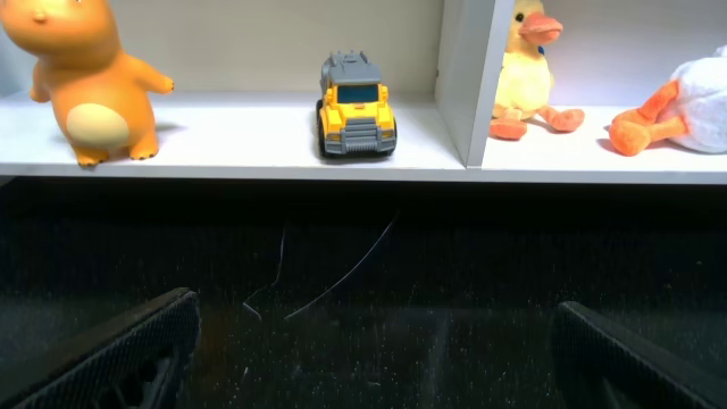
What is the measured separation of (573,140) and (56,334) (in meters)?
0.459

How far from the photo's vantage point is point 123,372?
0.234 ft

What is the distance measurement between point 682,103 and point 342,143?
28.2 centimetres

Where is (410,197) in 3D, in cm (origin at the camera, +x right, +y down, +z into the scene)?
(6.4, -0.9, 42.8)

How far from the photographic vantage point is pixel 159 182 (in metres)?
0.460

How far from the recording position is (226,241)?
0.363 metres

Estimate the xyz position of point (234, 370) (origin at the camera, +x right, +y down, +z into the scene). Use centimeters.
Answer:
(-8.2, 11.2, 24.7)

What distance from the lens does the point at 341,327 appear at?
0.909ft

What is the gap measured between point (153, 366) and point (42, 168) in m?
0.315

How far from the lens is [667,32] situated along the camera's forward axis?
1.261 feet

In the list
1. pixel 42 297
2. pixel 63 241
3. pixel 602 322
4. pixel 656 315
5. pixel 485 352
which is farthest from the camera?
pixel 63 241

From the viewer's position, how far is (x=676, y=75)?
0.311 metres

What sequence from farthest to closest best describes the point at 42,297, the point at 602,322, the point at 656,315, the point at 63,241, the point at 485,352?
the point at 63,241
the point at 42,297
the point at 656,315
the point at 485,352
the point at 602,322

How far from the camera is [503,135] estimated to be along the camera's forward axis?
1.115 feet

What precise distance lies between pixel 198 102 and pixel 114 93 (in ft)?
0.519

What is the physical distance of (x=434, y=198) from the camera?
42.6cm

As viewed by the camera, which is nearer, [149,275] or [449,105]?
[149,275]

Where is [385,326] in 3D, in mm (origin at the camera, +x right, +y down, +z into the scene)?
(23, 92, 278)

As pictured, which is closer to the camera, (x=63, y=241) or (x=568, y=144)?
(x=568, y=144)

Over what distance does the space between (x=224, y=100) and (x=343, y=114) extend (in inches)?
8.55

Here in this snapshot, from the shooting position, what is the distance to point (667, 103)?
0.309 meters

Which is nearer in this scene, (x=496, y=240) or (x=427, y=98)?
(x=496, y=240)

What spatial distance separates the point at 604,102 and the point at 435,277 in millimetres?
304
